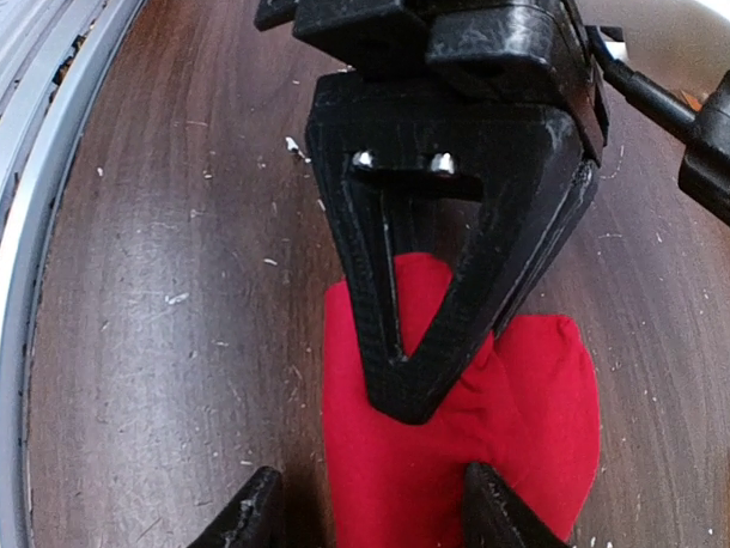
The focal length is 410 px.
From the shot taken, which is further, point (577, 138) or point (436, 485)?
point (436, 485)

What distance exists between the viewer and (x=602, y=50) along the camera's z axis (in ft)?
0.240

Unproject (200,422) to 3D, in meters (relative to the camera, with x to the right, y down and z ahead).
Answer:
(-0.048, 0.044, 0.107)

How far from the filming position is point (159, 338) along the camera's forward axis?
0.375ft

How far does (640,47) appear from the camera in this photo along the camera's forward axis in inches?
2.66

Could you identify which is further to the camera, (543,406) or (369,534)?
(543,406)

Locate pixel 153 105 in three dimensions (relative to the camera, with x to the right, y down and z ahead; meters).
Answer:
(-0.091, -0.072, 0.149)

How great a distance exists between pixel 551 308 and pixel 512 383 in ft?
0.152

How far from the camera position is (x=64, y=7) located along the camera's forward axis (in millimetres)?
169

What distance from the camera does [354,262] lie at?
0.327ft

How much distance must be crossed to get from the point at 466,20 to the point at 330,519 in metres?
0.124

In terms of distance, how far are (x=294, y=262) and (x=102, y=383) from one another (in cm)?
7.5

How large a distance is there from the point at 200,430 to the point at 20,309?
7.8cm

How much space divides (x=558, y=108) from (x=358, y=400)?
81 millimetres

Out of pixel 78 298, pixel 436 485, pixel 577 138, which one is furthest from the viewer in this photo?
pixel 78 298

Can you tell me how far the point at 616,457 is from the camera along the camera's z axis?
0.128m

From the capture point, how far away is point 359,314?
10.0cm

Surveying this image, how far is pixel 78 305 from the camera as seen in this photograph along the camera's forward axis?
11.1cm

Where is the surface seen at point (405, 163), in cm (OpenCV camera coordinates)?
(0.9, -2.4, 8.5)

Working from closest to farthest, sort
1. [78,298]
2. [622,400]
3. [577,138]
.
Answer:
1. [577,138]
2. [78,298]
3. [622,400]

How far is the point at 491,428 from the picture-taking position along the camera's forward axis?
10.1 centimetres

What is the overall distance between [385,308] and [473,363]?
2.6 centimetres

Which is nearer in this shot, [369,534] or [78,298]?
[369,534]
